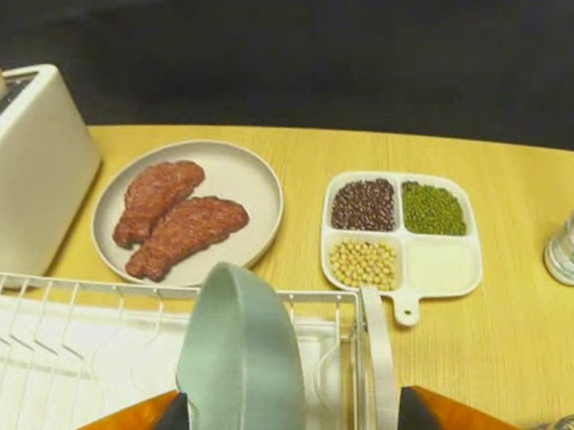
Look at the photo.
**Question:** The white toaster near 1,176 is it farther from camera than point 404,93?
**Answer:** nope

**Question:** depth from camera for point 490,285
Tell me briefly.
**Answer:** The z-distance from the camera to point 490,285 is 38.4 centimeters.

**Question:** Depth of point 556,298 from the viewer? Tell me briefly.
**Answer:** The camera is separated from point 556,298 by 36.5 centimeters.

